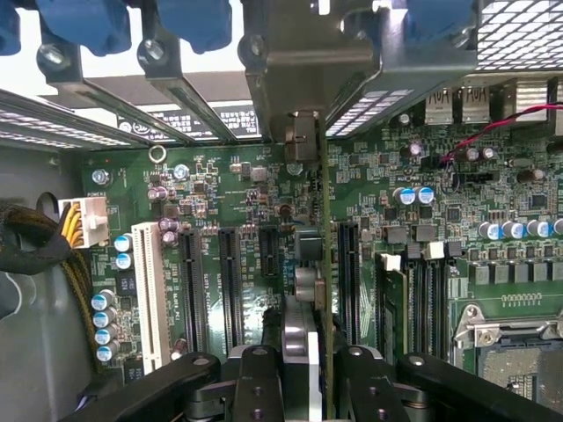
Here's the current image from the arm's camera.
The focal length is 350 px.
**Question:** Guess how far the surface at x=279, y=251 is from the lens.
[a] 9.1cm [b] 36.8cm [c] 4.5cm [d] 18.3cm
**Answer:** d

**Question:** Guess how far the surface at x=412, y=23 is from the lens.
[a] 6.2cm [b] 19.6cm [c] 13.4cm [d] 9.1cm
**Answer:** a

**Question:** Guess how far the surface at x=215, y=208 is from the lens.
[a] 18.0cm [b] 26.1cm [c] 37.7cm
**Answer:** a

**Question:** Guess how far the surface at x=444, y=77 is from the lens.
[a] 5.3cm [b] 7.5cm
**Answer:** b

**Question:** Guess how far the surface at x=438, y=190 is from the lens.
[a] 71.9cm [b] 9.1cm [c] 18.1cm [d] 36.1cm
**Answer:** c

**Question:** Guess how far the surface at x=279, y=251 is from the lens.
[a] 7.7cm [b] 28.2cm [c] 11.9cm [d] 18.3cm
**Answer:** d

